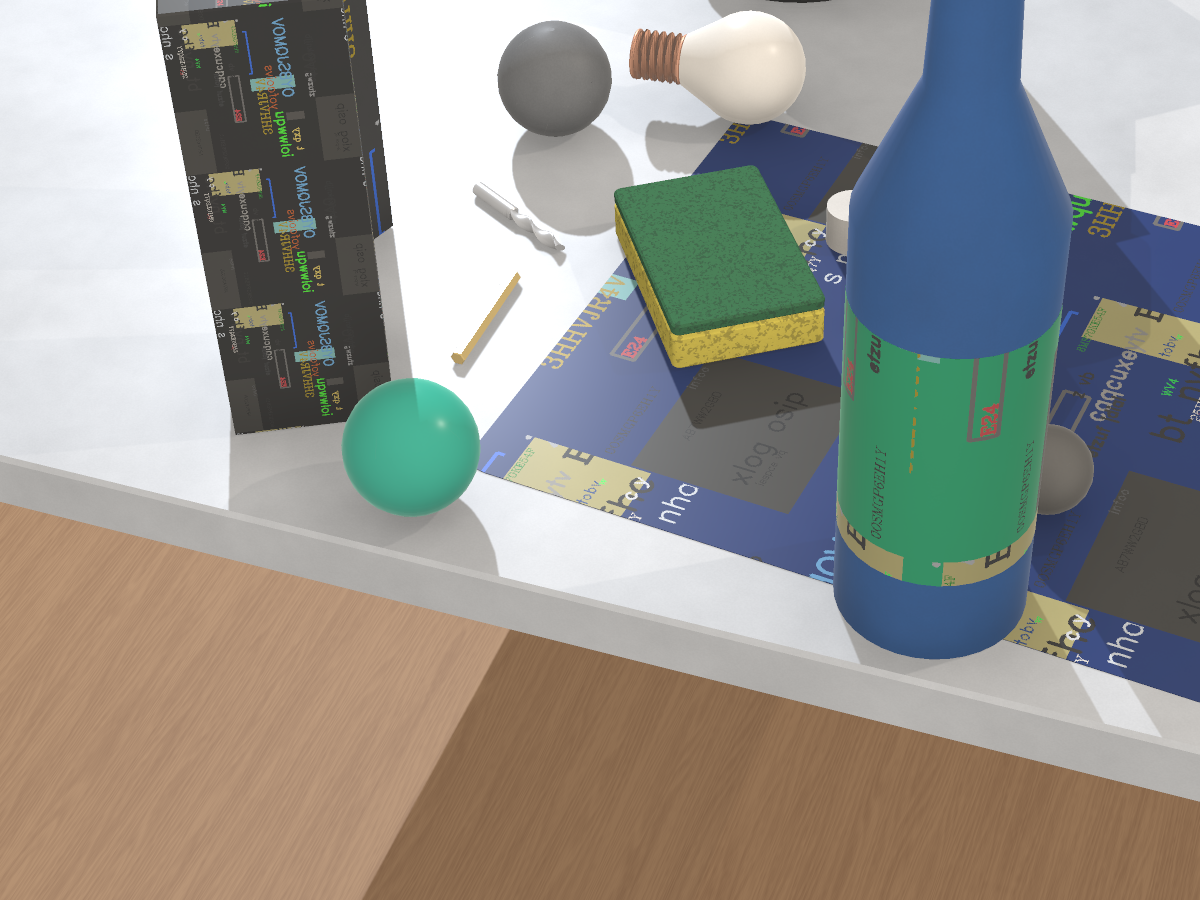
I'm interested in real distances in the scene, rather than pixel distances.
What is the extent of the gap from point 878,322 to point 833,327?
0.246 metres

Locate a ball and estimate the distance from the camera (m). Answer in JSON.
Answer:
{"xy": [554, 78], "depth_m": 1.124}

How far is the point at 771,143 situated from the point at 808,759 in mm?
892

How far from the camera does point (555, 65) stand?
1.123 metres

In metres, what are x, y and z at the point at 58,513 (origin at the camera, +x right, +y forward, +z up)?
(-0.235, 1.010, -0.028)

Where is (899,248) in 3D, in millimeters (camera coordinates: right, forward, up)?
(100, 774, 67)

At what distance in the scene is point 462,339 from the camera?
1038 millimetres

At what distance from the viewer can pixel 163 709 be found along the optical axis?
2.008m

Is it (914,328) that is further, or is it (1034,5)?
(1034,5)

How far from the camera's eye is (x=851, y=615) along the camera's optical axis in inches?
35.54

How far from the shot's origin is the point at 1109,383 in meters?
1.008

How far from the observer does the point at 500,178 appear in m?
1.140

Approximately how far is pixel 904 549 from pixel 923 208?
14.8cm

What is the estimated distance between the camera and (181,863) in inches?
74.12

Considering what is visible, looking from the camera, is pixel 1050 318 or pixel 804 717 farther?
pixel 804 717

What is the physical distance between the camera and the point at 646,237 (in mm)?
1057

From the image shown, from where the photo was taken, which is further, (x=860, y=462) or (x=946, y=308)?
(x=860, y=462)

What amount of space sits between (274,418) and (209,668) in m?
1.080
